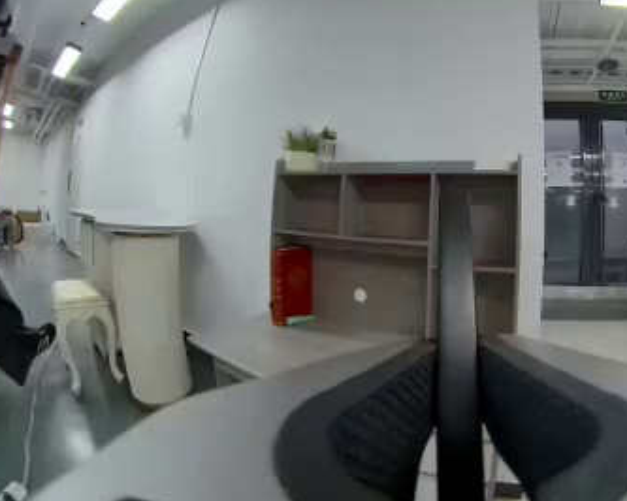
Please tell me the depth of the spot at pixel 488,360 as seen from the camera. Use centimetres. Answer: 9 cm
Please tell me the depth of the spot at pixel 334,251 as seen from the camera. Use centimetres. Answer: 110 cm
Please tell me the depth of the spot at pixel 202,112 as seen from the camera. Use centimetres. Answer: 162 cm
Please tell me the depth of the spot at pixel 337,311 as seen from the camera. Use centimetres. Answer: 110 cm
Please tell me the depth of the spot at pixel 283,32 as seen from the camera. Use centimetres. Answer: 125 cm
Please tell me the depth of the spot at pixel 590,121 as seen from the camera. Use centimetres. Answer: 182 cm
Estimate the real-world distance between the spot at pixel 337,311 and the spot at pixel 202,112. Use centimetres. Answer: 136 cm
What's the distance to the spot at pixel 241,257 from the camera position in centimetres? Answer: 142 cm
